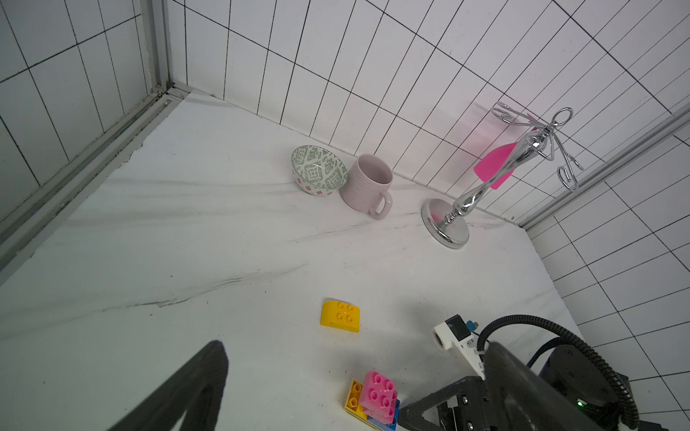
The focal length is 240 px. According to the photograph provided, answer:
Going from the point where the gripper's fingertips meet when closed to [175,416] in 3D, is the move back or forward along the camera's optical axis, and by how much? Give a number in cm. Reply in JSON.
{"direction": "back", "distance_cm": 2.7}

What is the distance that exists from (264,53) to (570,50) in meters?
0.655

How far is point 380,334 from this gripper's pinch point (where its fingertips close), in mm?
333

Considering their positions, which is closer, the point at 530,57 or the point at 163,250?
the point at 163,250

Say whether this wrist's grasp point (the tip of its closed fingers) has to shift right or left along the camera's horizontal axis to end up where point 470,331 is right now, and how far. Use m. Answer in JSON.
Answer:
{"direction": "right", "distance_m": 0.162}

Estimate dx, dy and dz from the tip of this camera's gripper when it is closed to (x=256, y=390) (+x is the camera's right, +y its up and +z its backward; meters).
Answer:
(-0.118, -0.141, -0.189)

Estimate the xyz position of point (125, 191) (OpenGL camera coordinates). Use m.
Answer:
(-0.325, 0.033, -0.340)

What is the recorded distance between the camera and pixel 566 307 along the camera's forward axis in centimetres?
74.5

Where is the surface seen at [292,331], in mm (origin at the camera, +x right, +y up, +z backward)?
(-90, -150, -338)

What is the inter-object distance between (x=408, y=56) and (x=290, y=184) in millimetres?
359

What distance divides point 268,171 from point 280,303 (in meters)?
0.250

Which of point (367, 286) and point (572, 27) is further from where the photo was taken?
point (572, 27)

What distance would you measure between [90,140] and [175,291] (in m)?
0.304

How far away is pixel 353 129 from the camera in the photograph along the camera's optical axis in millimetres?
632

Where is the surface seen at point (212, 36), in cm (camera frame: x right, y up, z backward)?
(-29.3, 34.2, -48.8)

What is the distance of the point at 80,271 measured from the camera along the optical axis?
0.271 m

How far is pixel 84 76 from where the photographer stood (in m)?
0.361

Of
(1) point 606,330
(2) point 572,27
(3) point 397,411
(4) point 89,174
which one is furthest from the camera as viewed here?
(1) point 606,330

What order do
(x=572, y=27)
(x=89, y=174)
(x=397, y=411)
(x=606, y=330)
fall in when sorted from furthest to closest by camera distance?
(x=606, y=330) > (x=572, y=27) > (x=89, y=174) > (x=397, y=411)

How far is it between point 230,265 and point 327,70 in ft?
1.415

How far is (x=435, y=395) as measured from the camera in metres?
0.269

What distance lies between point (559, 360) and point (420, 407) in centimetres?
15.6

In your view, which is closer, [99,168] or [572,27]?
[99,168]

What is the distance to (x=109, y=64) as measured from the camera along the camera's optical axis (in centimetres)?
39.7

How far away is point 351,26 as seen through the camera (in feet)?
1.582

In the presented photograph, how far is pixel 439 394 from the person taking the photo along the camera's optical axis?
268mm

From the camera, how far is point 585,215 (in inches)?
30.40
